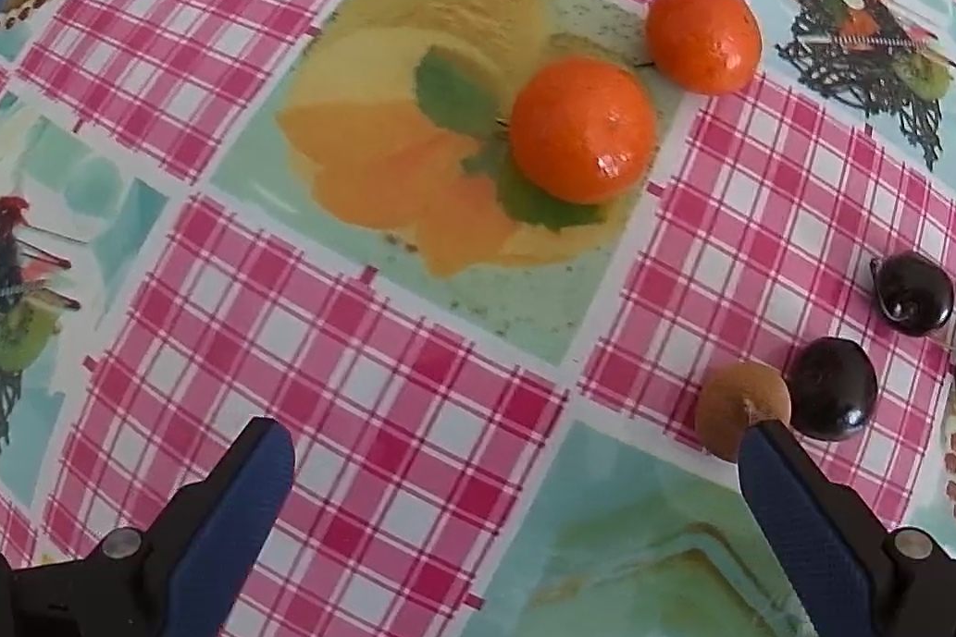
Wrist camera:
(1) Which of the green fruit at (30, 335) or the small orange at (585, 117) sits with a smaller gap to the image's upper border?
Solution: the small orange
(2) If this photo were flipped top-to-bottom, would the small orange at (585, 117) appear to the right or left of the green fruit at (30, 335)?
Solution: right
(3) To line the green fruit at (30, 335) up vertically with the small orange at (585, 117) in the picture, must the green fruit at (30, 335) slide to the left?
Solution: no
